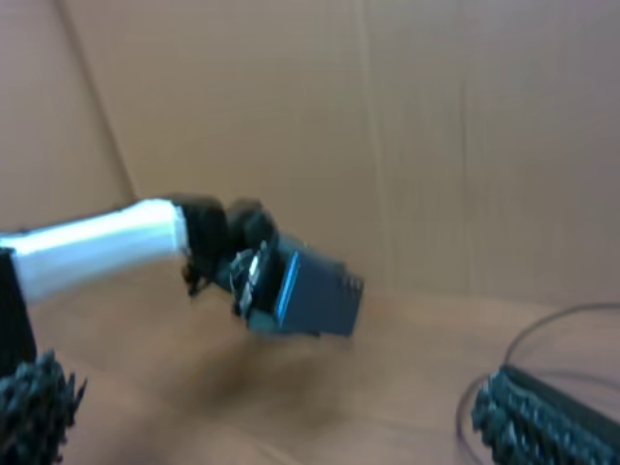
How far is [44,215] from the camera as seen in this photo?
980 millimetres

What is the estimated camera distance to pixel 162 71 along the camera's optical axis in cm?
83.9

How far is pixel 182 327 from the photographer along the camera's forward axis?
2.707ft

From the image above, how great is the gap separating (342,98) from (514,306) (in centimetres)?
43.1

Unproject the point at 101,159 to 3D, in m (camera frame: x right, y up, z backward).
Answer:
(-0.555, 0.194, -1.080)

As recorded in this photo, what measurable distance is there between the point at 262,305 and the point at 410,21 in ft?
1.395

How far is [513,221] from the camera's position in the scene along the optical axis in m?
0.630

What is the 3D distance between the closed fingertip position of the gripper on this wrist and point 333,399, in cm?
54.1

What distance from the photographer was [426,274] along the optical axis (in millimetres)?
748

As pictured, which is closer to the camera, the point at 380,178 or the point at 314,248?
the point at 380,178

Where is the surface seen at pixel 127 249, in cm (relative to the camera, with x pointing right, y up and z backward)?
(-19.2, -1.8, -43.0)

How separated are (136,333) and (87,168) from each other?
48.7 cm

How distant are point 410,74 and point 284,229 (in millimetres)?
396

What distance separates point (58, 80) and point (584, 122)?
1.069 metres

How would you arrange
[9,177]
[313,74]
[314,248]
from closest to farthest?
[313,74] < [314,248] < [9,177]

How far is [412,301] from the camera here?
2.469 ft

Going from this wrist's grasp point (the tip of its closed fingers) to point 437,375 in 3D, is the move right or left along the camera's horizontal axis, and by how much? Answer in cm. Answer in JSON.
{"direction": "right", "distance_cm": 18.3}

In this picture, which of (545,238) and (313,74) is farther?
(313,74)

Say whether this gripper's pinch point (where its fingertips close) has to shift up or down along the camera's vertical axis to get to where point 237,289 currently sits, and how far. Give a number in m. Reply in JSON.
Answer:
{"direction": "down", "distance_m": 0.035}

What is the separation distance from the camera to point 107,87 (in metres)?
0.948

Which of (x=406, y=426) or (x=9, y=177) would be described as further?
(x=9, y=177)

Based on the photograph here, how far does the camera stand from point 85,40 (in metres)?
0.914

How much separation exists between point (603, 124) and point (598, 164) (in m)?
0.051

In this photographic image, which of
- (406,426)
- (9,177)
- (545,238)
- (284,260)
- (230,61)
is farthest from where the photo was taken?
(9,177)

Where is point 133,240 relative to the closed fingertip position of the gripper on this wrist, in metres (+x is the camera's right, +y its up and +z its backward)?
(-0.181, 0.025, -0.339)

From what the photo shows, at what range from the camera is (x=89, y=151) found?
41.43 inches

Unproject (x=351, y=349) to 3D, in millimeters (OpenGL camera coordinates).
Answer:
(66, -187, -677)
